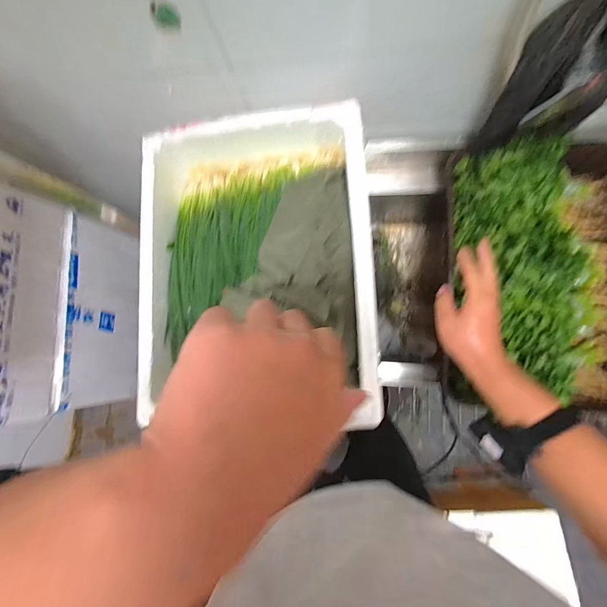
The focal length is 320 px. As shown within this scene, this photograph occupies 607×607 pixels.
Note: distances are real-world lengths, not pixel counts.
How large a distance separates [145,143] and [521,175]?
79.2cm

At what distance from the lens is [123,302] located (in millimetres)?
1029

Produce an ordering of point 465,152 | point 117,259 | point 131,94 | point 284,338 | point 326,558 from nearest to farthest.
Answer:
1. point 284,338
2. point 326,558
3. point 131,94
4. point 465,152
5. point 117,259

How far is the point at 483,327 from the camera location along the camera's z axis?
1.321ft

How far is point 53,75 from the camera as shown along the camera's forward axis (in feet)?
1.773

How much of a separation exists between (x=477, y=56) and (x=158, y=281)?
80.3 cm

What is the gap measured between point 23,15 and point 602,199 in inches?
43.75

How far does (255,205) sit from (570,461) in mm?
612

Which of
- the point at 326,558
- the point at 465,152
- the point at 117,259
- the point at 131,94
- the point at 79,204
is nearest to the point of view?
the point at 326,558

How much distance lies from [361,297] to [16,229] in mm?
823

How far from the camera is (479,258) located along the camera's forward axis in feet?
1.463

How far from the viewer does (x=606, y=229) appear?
68.0cm

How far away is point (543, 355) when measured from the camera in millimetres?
578

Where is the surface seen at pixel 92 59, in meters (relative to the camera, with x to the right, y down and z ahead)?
(-0.371, -0.429, 0.559)

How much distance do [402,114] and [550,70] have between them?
0.989 ft

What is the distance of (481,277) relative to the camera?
1.408ft

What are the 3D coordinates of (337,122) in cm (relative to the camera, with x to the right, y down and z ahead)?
(6.2, -33.5, 58.9)

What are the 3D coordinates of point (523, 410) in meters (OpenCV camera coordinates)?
(0.248, 0.121, 0.359)

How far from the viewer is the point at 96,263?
3.092 feet

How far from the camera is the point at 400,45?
2.200ft

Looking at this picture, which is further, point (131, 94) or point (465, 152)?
point (465, 152)

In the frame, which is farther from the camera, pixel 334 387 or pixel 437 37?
pixel 437 37

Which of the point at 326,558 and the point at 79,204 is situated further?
the point at 79,204
